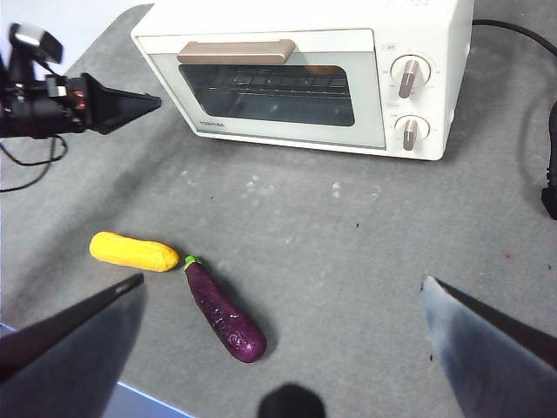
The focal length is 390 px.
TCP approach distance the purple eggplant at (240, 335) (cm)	20.7
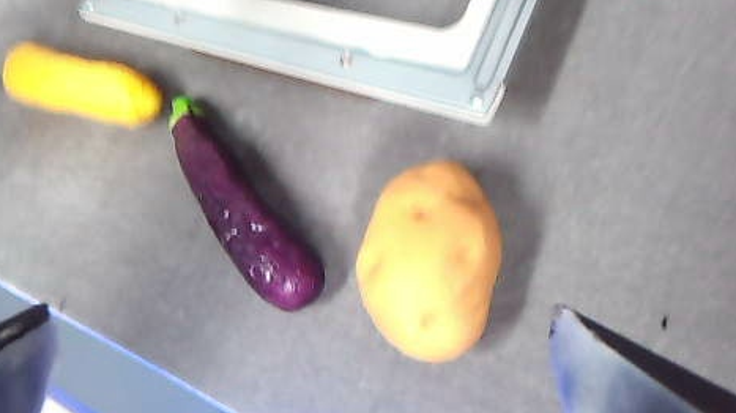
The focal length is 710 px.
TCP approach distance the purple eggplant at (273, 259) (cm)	21.5
